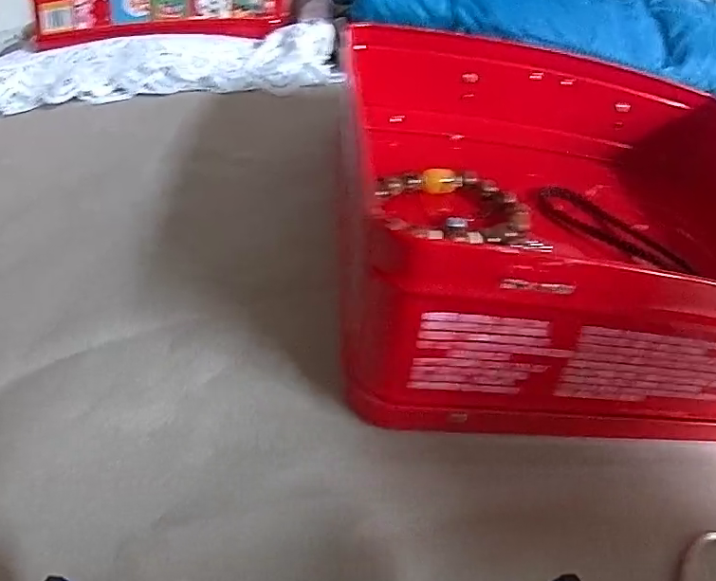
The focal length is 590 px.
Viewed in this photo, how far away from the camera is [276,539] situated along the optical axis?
139 millimetres

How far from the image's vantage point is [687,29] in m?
0.393

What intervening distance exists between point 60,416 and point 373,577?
10.9cm

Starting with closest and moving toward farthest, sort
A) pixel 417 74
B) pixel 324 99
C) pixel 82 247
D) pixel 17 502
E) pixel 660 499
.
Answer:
pixel 17 502
pixel 660 499
pixel 82 247
pixel 417 74
pixel 324 99

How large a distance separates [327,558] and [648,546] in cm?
9.6

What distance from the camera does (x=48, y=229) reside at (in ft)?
0.810

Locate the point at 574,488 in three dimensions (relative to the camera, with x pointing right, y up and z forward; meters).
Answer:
(0.066, -0.057, 0.160)

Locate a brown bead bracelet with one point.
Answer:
[450,208]

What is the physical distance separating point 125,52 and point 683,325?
40.5 cm

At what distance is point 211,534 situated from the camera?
139mm

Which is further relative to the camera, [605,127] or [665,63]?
[665,63]

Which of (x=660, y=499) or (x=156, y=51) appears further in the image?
(x=156, y=51)

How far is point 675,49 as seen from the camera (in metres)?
0.394

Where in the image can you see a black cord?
(604, 231)

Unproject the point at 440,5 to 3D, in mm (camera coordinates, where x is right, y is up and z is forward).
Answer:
(63, 215, 394)

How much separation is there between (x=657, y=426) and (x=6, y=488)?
0.682 feet

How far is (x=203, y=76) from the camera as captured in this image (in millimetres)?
387

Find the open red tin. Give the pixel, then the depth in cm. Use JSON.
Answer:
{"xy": [624, 373], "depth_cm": 15.8}

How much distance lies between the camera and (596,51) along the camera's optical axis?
15.47 inches

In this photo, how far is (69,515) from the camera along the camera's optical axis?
0.451 feet
